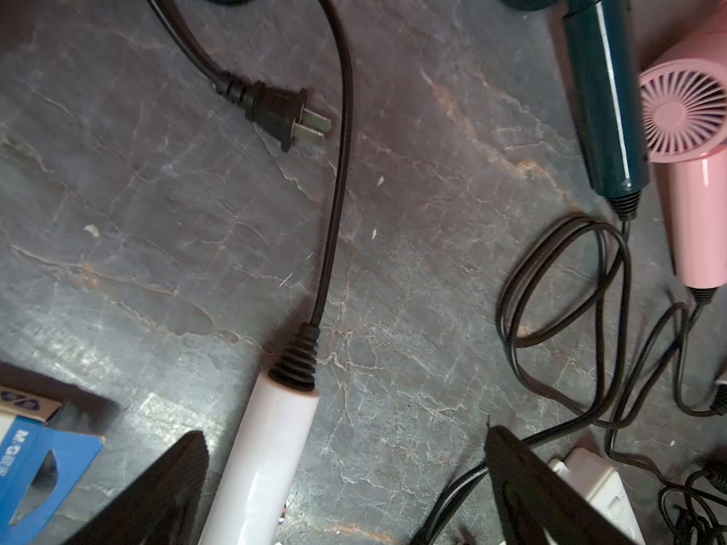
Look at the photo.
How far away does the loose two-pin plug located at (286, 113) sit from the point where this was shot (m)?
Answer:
0.143 m
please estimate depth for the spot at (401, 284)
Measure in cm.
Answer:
19.4 cm
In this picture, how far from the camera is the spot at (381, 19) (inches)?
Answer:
6.7 in
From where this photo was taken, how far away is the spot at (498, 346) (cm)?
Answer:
23.2 cm
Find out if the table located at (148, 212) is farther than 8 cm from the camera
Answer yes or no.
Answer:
yes
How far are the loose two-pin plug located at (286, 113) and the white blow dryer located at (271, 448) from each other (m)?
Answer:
0.144 m
